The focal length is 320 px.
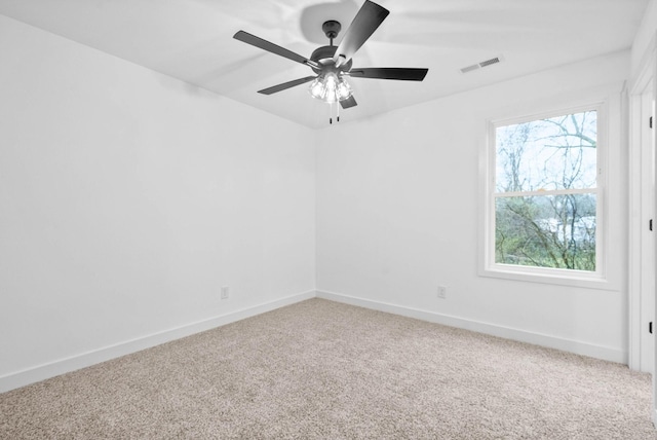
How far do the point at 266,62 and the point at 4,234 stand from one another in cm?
218

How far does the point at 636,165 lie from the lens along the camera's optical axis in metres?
2.31

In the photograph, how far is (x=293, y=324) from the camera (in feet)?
10.9

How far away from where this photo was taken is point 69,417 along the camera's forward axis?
1771 mm

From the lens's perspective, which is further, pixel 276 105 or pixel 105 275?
pixel 276 105

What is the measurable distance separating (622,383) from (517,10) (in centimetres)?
252

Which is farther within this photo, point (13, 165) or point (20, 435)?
point (13, 165)

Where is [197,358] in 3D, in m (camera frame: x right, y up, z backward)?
(-1.03, -1.08, -2.52)

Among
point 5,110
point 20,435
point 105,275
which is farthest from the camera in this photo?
point 105,275

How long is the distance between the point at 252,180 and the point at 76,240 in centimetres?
174

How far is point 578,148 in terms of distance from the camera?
275 cm

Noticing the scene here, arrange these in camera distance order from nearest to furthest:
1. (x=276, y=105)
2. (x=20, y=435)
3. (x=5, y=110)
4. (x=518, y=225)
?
(x=20, y=435), (x=5, y=110), (x=518, y=225), (x=276, y=105)

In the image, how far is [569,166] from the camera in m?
2.79

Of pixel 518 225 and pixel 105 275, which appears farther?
pixel 518 225

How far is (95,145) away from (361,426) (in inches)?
105

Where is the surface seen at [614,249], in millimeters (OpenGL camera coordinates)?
(2204, -226, -2471)

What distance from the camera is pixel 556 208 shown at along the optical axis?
2.84 metres

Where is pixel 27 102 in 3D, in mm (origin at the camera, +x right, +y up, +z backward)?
(-2022, 789, -2150)

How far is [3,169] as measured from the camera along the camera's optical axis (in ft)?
6.73

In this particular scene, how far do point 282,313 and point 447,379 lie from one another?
6.66 ft

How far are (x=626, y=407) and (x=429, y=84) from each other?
9.10ft

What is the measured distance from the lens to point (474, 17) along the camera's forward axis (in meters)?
2.07

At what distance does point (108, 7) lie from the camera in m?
1.99
